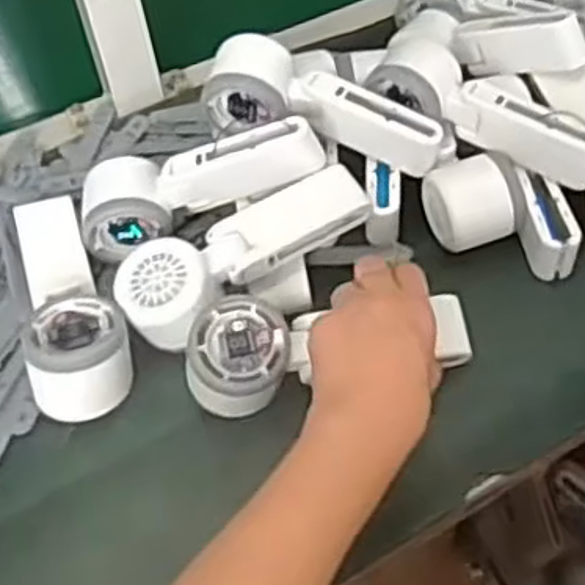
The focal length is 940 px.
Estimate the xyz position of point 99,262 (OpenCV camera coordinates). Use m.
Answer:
(-0.129, -0.022, 0.649)

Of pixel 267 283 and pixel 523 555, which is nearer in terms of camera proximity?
pixel 267 283

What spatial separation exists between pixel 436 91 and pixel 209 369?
0.247 meters

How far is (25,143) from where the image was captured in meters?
0.743

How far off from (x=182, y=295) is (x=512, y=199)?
0.220 metres

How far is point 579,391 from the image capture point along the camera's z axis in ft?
1.956

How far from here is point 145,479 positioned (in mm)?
568

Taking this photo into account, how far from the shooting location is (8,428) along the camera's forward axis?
593 mm

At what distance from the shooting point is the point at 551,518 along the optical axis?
1051 mm

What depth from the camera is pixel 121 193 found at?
63.7 cm

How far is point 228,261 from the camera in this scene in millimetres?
591

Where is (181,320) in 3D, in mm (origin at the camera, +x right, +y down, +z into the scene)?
(-66, 15, 575)

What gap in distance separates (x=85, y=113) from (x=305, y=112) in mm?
220

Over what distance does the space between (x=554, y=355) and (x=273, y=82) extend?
0.260m

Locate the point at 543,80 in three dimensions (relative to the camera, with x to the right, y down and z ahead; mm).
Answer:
(184, -155, 661)

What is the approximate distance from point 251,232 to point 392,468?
7.90 inches

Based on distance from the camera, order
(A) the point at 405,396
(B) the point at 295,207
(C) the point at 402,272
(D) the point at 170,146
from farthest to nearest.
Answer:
(D) the point at 170,146, (B) the point at 295,207, (C) the point at 402,272, (A) the point at 405,396

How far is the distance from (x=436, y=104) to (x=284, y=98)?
104 millimetres

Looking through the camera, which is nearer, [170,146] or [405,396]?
[405,396]

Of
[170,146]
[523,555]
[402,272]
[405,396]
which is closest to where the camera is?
[405,396]

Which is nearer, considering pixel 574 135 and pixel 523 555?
pixel 574 135

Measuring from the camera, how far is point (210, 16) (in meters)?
2.715

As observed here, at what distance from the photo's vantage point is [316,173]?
0.631m
